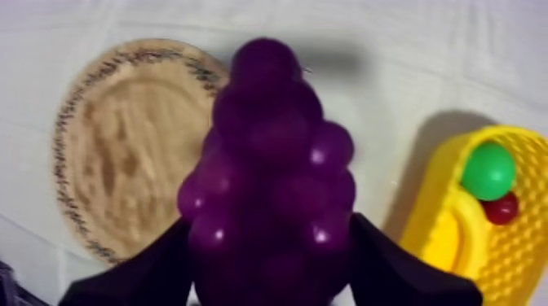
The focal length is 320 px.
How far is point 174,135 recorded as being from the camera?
35.1 cm

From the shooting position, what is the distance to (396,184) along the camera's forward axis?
0.34 m

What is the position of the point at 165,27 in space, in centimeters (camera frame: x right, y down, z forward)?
(-14.2, -15.5, 34.5)

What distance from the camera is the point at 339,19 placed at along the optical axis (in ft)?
1.09

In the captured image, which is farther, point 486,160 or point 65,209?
point 65,209

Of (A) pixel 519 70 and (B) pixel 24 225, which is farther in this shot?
(B) pixel 24 225

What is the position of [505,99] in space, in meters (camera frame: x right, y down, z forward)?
(0.282, -0.069, 0.327)

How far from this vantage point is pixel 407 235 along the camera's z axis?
0.32 m

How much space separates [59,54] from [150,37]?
0.16 m

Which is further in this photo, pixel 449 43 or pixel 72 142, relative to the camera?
pixel 72 142

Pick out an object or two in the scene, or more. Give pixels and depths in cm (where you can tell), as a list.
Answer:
- board (115,138): 35.9 cm
- basket (425,213): 28.0 cm
- grapes (273,155)

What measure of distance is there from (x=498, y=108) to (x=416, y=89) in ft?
0.39

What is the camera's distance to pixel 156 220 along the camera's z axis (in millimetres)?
361

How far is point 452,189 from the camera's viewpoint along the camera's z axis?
0.23 metres

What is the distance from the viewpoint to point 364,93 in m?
0.34

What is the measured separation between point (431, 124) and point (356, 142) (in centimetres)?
9.3

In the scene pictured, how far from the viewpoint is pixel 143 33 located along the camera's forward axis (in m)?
0.35

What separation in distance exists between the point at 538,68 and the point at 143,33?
52.7 cm
